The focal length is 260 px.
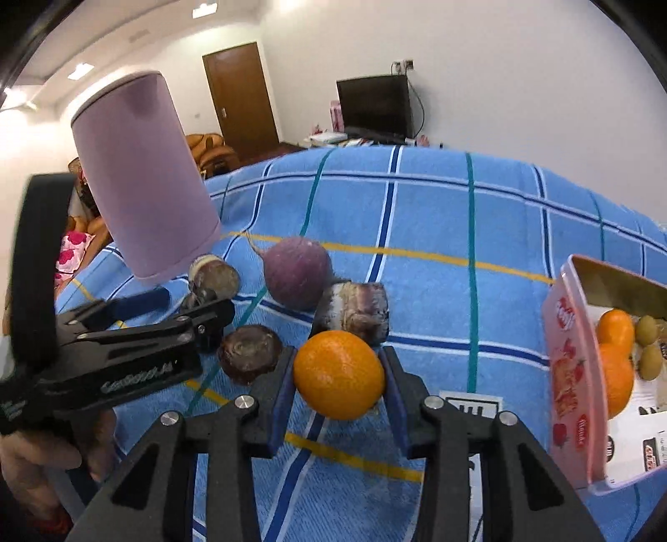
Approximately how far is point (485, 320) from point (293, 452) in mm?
142

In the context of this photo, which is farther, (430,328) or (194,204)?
(194,204)

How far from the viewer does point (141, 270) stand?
0.230 metres

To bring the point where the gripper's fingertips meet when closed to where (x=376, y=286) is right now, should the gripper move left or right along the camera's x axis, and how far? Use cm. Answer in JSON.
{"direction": "right", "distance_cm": 2.1}

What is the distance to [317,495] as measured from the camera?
0.092 meters

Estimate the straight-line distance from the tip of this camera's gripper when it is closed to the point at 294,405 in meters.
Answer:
0.039

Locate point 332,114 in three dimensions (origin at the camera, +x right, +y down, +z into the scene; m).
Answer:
(-0.036, -1.611, 2.001)

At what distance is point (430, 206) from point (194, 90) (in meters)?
4.427

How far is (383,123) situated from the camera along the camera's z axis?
58.22 inches

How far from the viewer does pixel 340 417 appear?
0.308 ft

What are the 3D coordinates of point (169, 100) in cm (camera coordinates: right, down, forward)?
(-17.8, -19.9, 17.3)

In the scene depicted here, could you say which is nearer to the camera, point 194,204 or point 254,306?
point 254,306

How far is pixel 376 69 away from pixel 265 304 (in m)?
2.026

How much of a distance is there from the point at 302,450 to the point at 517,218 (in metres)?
0.246

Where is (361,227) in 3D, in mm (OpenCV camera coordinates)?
(22, -54, 227)

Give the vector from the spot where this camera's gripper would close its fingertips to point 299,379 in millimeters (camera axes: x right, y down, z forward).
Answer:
(-16, 1, -30)

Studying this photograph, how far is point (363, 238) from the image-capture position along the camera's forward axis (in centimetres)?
22.3

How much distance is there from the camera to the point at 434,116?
1224 mm

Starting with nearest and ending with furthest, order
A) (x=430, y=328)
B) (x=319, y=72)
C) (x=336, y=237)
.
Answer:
1. (x=430, y=328)
2. (x=336, y=237)
3. (x=319, y=72)

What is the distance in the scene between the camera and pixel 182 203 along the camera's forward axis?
22.5 centimetres

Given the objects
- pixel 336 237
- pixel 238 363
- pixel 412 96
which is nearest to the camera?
pixel 238 363

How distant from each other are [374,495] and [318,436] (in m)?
0.043

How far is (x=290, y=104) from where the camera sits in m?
2.852

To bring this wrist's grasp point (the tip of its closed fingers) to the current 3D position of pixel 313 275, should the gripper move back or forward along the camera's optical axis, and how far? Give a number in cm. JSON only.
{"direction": "forward", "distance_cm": 2.8}

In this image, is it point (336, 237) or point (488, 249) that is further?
point (336, 237)

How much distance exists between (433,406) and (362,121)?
6.698ft

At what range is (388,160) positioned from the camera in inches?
9.37
